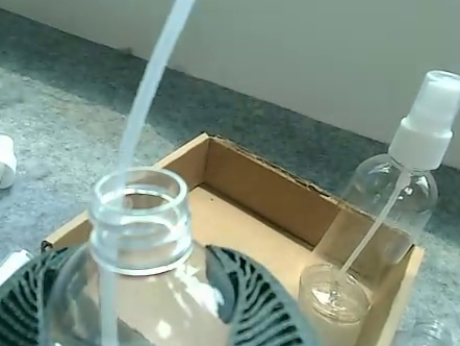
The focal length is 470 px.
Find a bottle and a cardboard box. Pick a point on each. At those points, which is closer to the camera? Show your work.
Bottle: pixel (173, 291), depth ≈ 9.9 cm
Cardboard box: pixel (251, 207), depth ≈ 33.0 cm
Compare the depths: 9.9 < 33.0
Closer to the camera: bottle
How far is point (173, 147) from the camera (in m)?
0.383
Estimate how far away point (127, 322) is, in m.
0.096
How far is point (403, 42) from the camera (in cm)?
39.6
